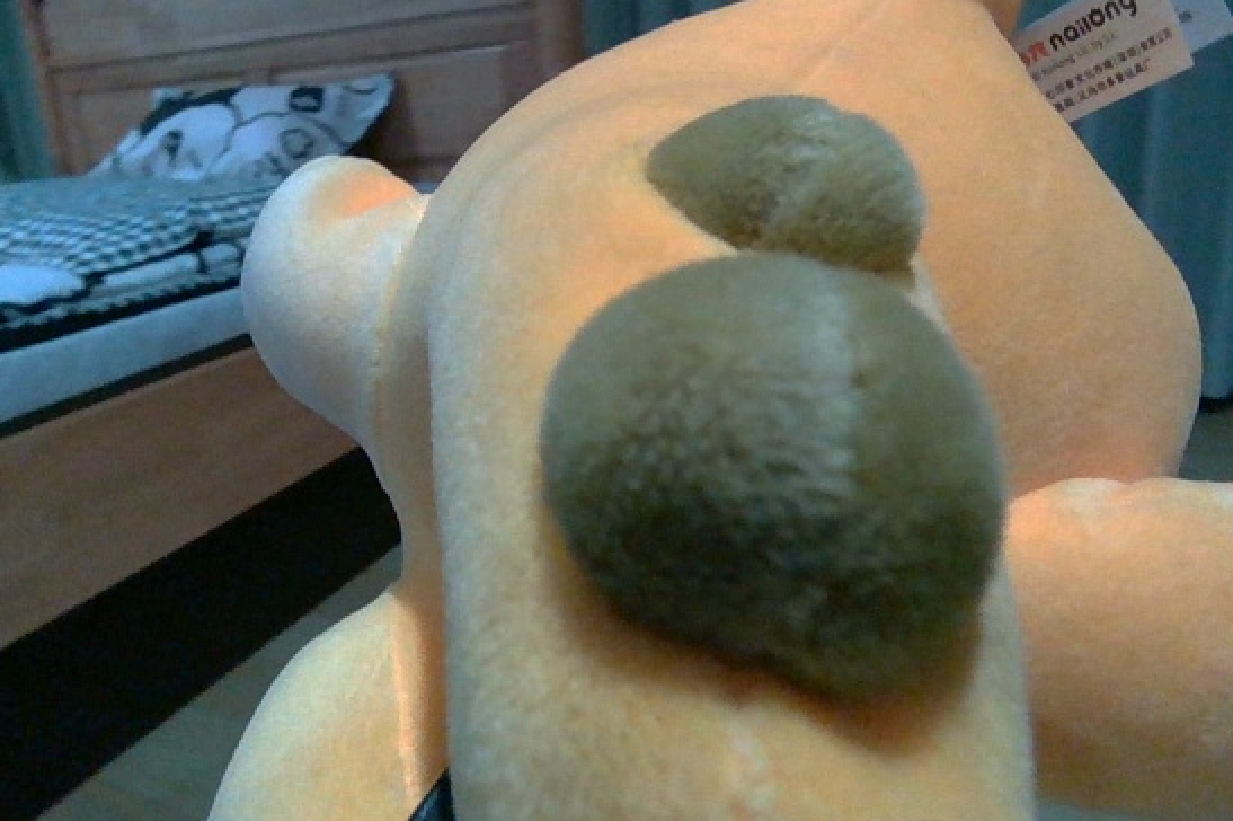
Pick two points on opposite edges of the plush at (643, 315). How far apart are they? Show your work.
True span ≈ 15.0 cm
Edges: (249, 315), (1193, 315)
Span in the image = 1193 − 249 = 944 px
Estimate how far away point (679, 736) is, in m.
0.054
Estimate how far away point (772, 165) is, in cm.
6.7
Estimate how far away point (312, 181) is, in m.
0.166
